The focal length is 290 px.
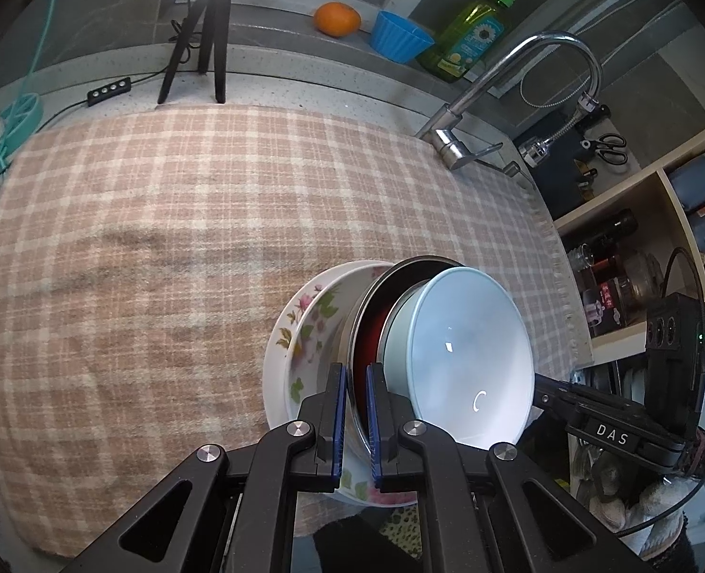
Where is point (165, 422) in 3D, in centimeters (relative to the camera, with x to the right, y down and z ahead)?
(-13.1, 9.4, 15.7)

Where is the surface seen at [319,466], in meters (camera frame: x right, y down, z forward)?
(-0.009, 0.047, 0.066)

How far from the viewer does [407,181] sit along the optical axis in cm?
35.2

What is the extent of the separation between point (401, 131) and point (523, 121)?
400 mm

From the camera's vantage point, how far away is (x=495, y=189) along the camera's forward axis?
0.475 m

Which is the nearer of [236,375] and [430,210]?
[236,375]

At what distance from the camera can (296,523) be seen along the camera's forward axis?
0.554 ft

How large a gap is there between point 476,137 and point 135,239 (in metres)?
0.711

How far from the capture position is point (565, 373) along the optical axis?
41.7 cm

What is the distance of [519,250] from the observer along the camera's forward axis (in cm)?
43.9

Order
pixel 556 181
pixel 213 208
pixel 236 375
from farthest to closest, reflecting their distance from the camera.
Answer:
pixel 556 181 → pixel 213 208 → pixel 236 375

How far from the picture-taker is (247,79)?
346 mm

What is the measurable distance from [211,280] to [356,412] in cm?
15.5

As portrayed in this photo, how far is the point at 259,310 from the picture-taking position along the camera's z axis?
21.8 centimetres

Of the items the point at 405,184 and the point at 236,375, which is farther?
the point at 405,184

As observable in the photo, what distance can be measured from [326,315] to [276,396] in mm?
61

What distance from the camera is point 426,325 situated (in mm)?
151

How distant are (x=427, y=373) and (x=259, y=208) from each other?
0.195 m

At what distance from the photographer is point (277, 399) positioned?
0.549 feet

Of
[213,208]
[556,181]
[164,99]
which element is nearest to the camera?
[213,208]

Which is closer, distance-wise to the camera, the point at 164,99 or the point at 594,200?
the point at 164,99

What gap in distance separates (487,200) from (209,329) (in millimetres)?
449

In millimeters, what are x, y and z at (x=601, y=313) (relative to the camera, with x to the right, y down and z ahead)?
(550, 54, 470)
